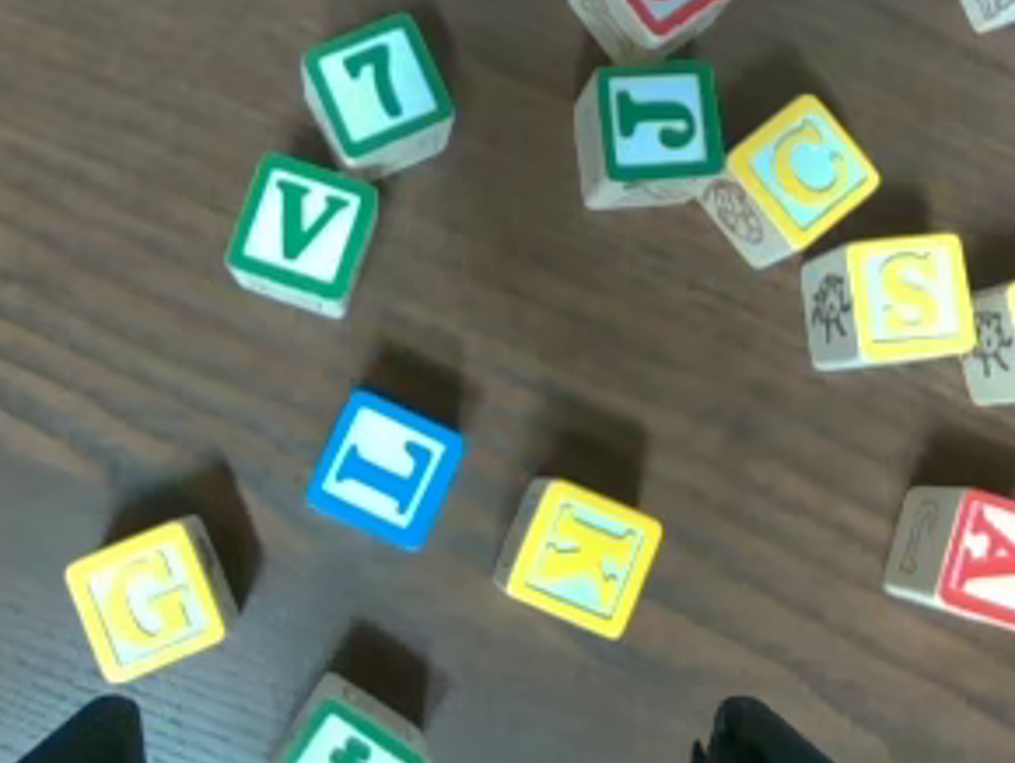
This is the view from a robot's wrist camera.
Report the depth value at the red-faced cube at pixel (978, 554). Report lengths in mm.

approx. 277 mm

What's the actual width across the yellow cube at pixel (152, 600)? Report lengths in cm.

approx. 3.3 cm

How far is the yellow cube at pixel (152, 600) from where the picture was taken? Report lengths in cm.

approx. 26.6 cm

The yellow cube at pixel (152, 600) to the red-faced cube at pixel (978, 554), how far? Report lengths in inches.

approx. 7.9 in

